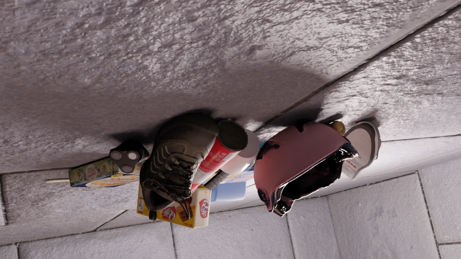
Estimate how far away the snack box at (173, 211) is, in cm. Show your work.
Edges: (137, 204), (209, 207)
Real size parallel to the image plane ~ 20.5 cm
Apparent size = sqrt((209 - 137)**2 + (207 - 204)**2) = 72 px
Focal length ~ 420 px
Depth = focal length * real size / apparent size = 420 * 20.5 / 72 = 119.6 cm
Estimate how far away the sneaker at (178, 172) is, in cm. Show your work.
Edges: (190, 113), (154, 220)
Real size parallel to the image plane ~ 20.4 cm
Apparent size = sqrt((190 - 154)**2 + (220 - 113)**2) = 113 px
Depth = focal length * real size / apparent size = 420 * 20.4 / 113 = 75.8 cm
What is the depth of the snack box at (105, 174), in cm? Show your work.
Edges: (68, 172), (139, 172)
Real size parallel to the image plane ~ 16.8 cm
Apparent size = 139 - 68 = 71 px
Depth = focal length * real size / apparent size = 420 * 16.8 / 71 = 99.4 cm
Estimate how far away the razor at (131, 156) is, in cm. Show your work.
Edges: (116, 165), (142, 144)
Real size parallel to the image plane ~ 6.5 cm
Apparent size = sqrt((142 - 116)**2 + (165 - 144)**2) = 33 px
Depth = focal length * real size / apparent size = 420 * 6.5 / 33 = 82.7 cm
